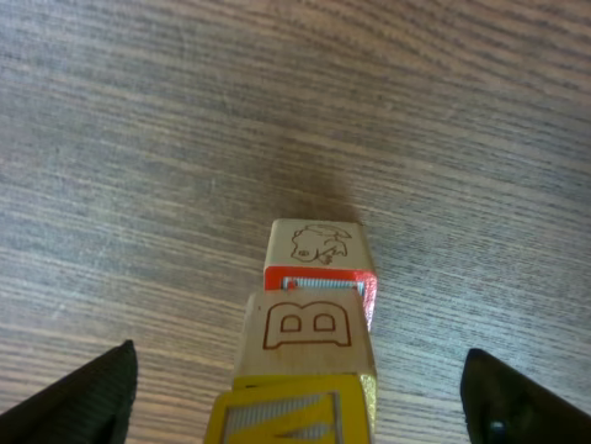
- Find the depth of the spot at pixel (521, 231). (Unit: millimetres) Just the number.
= 132
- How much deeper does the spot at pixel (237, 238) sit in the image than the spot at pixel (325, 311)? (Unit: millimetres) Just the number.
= 40
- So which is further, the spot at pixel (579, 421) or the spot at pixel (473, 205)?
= spot at pixel (473, 205)
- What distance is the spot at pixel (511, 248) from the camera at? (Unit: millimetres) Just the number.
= 135
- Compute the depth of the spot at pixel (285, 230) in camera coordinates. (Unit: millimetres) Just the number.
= 124
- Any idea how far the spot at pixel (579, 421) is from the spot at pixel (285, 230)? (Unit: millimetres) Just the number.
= 84
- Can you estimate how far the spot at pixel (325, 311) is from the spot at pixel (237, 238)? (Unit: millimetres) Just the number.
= 51
